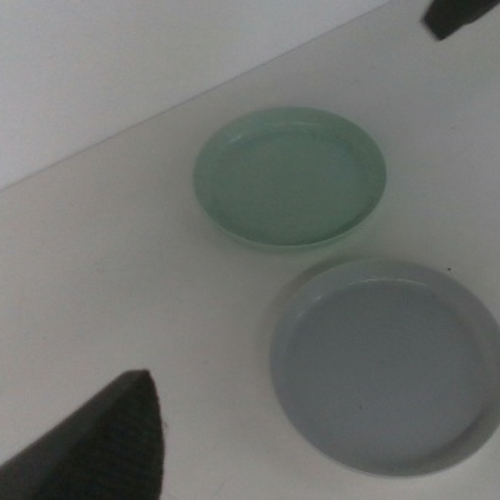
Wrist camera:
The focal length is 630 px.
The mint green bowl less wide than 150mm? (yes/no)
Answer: No
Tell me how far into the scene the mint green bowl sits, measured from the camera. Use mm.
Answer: 676mm
